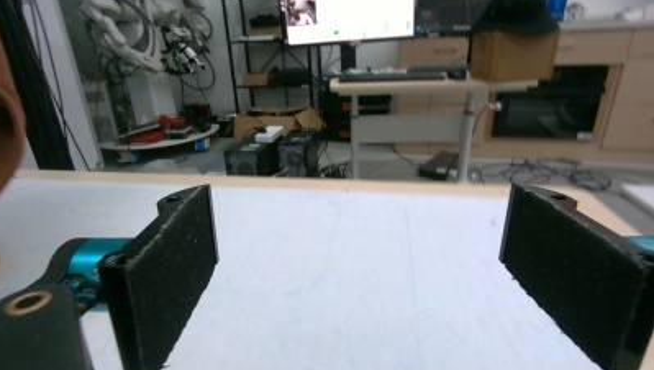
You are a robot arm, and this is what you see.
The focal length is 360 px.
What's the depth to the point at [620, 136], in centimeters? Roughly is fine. 231 centimeters
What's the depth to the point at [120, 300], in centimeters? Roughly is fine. 6 centimeters
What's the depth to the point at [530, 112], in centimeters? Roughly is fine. 243 centimeters
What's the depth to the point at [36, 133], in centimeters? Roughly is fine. 126 centimeters
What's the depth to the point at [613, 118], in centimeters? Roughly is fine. 228 centimeters
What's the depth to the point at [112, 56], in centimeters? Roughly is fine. 257 centimeters
